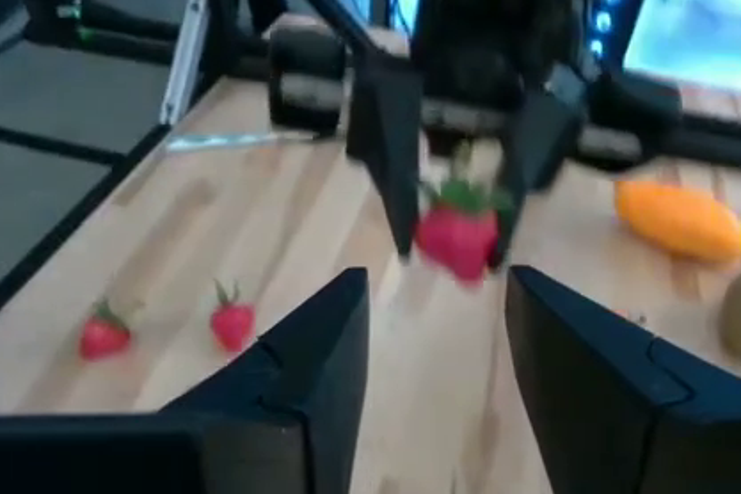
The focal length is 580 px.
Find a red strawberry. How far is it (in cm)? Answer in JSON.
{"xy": [107, 336], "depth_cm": 41.0}
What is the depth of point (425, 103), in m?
0.268
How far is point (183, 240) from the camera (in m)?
0.507
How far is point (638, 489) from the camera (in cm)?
6.2
